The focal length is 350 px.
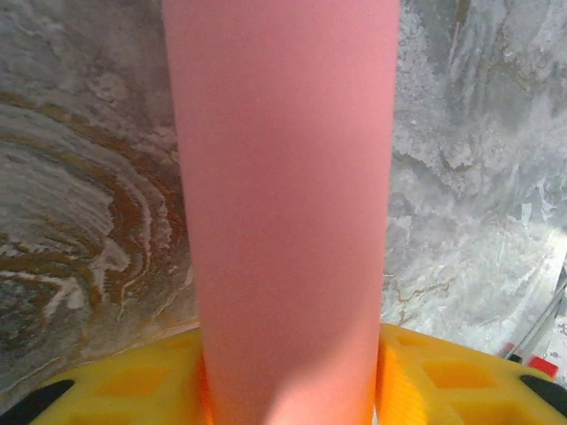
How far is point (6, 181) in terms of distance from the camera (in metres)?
0.065

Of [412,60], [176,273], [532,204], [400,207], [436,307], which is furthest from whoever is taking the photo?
[532,204]

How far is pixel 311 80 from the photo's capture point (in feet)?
0.170

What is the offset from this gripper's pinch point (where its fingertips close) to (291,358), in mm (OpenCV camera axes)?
(-1, -8, -28)

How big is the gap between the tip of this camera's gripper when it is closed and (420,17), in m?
0.127

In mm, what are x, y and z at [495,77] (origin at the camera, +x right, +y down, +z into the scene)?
(113, -74, 188)

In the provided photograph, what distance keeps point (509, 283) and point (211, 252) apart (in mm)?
349

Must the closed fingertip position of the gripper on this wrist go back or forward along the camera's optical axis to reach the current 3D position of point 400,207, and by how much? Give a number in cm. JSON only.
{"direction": "forward", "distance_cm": 6.6}

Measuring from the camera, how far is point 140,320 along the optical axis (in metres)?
0.091

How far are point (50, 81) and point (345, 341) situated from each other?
0.076m

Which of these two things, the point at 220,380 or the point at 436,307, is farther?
the point at 436,307

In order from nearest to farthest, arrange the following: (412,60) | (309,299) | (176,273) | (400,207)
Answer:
(309,299) < (176,273) < (412,60) < (400,207)

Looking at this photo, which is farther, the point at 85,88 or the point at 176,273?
the point at 176,273

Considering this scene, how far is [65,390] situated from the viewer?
0.061m

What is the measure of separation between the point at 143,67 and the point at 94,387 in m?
0.064

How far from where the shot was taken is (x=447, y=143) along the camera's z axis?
0.566 ft

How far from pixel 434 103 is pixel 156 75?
4.89 inches

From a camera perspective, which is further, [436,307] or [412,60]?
[436,307]

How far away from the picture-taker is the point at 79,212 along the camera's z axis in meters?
0.074

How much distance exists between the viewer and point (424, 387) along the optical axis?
6.0cm

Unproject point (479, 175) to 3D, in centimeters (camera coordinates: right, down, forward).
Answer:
(11.6, -2.3, 20.9)

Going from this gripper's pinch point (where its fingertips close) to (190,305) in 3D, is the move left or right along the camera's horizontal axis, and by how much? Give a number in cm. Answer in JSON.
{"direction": "left", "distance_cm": 2.9}

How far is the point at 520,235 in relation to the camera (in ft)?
0.999

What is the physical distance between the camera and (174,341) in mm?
80

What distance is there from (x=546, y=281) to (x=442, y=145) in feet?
1.289

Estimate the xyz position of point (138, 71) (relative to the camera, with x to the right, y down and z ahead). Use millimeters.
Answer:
(-32, -31, 75)
